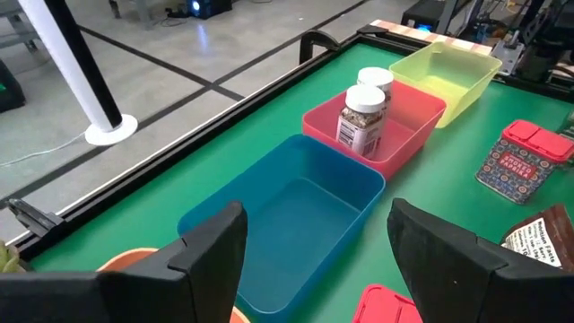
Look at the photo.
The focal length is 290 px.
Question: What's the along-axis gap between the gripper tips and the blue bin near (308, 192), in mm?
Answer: That'd be 267 mm.

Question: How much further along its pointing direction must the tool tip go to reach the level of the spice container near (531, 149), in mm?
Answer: 244 mm in the pointing direction.

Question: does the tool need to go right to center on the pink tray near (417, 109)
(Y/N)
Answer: Y

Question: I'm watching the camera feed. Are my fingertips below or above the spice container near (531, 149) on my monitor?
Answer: In the photo, the fingertips are below the spice container near (531, 149).

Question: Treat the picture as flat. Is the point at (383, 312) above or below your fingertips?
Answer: The point at (383, 312) appears below the fingertips in the picture.

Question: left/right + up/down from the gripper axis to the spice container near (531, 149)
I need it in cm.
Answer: It's 28.6 cm right and 4.7 cm down in the gripper's frame.

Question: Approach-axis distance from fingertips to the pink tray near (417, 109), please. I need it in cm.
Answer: Close to 39.3 cm.

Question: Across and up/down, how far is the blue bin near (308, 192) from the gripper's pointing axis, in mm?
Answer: The in-plane displacement from the gripper axis to the blue bin near (308, 192) amounts to 14 mm right and 117 mm down.

